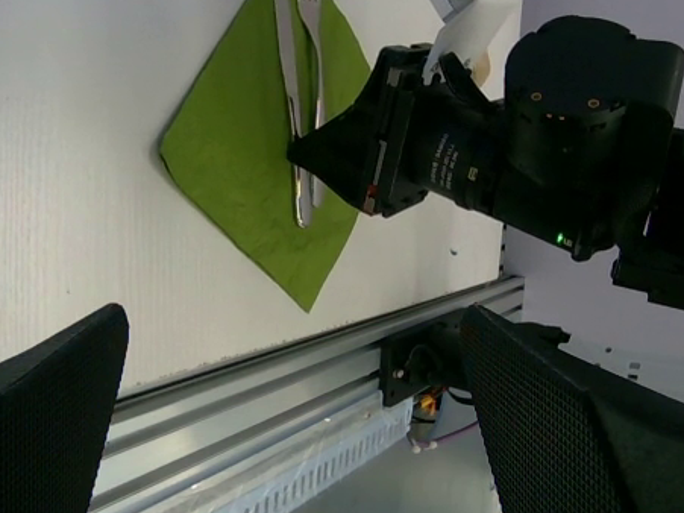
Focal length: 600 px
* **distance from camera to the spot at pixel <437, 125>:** 33.8 centimeters
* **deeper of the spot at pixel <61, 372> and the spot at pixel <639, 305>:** the spot at pixel <639, 305>
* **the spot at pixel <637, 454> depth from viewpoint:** 7.4 centimeters
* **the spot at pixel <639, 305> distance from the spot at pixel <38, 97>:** 79.9 centimeters
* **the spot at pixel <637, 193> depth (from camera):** 28.2 centimeters
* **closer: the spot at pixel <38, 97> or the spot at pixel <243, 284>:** the spot at pixel <38, 97>
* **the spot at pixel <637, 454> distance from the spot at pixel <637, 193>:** 23.7 centimeters
